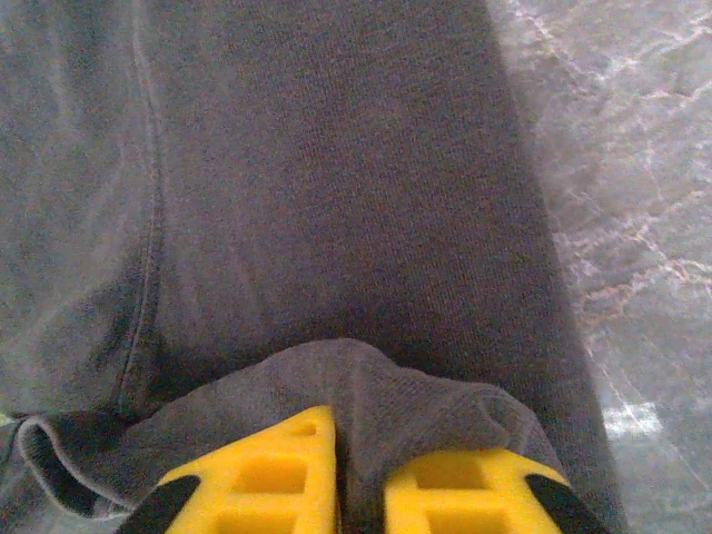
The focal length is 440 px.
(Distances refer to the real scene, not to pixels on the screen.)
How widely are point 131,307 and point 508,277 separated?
0.127 m

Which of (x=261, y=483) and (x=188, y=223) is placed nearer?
(x=261, y=483)

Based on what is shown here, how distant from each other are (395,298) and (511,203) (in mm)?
38

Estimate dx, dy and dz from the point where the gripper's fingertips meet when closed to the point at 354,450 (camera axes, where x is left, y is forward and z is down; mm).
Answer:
(1, -21, -4)

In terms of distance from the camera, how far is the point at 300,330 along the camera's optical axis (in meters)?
0.129

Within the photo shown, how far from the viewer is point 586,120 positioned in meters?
0.098

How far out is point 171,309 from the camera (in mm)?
147

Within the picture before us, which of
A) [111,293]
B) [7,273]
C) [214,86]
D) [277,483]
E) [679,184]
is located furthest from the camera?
[7,273]

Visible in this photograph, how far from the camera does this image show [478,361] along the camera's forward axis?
0.375ft

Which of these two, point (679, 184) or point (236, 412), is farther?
point (236, 412)

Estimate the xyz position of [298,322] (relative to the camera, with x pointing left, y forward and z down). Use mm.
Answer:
(18, 128, 17)

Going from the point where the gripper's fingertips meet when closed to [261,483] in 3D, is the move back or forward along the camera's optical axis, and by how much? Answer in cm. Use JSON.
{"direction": "back", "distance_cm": 2.1}

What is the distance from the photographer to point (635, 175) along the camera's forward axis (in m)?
0.098

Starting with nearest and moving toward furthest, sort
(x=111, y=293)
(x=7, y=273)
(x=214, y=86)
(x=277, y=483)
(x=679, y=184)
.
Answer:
1. (x=277, y=483)
2. (x=679, y=184)
3. (x=214, y=86)
4. (x=111, y=293)
5. (x=7, y=273)

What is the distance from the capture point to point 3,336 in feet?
0.620

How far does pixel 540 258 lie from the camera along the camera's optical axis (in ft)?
0.354

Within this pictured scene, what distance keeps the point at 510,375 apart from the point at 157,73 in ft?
0.427

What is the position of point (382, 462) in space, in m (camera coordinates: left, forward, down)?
(-0.003, 0.068, 0.031)

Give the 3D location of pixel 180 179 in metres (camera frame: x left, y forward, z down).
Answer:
(0.055, 0.133, -0.026)

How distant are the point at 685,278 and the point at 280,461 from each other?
0.098 metres

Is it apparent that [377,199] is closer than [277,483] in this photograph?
No

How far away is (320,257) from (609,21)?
8.6cm

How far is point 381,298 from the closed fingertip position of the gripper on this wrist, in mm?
36

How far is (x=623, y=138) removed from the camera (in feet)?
0.316

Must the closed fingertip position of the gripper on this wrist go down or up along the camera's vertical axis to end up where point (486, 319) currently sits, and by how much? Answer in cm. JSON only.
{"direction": "up", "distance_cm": 2.1}

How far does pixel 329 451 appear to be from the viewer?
0.072 m

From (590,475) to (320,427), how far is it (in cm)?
8.5
